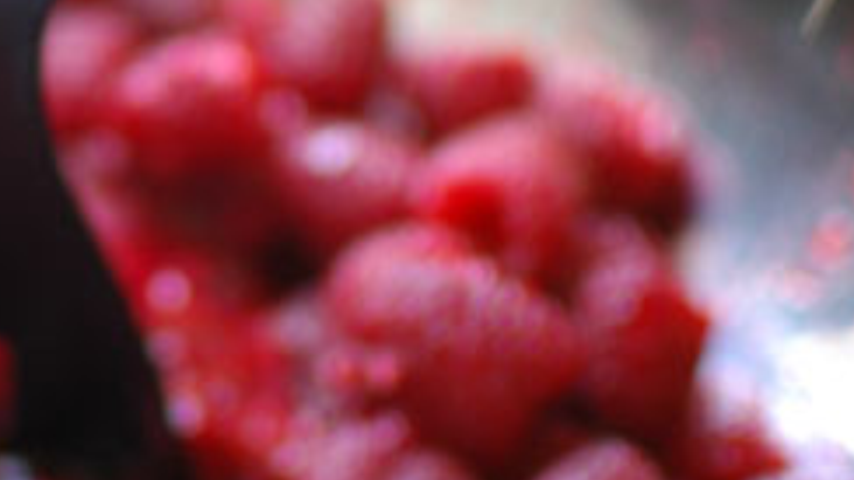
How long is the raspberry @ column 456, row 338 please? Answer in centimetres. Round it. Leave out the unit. 2
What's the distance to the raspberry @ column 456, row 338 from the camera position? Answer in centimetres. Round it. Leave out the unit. 32
